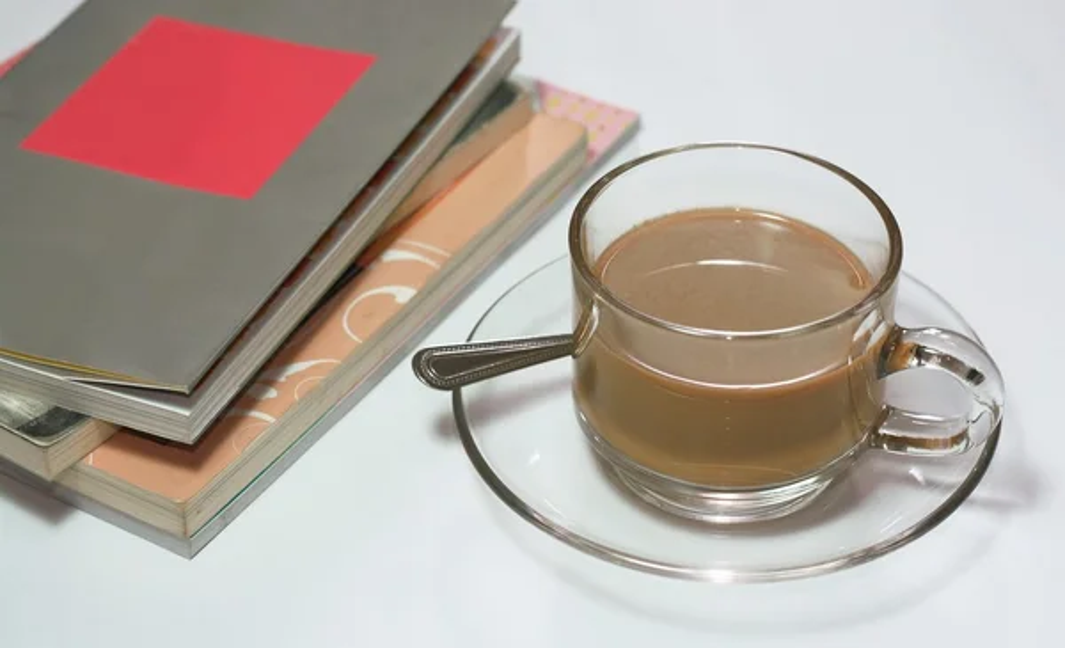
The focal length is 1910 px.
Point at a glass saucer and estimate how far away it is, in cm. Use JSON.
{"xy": [671, 545], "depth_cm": 46.1}
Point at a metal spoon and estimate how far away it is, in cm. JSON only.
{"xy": [497, 355], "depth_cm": 49.0}
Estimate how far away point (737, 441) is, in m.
0.448
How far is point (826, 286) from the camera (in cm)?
47.0
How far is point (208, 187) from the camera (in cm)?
53.2
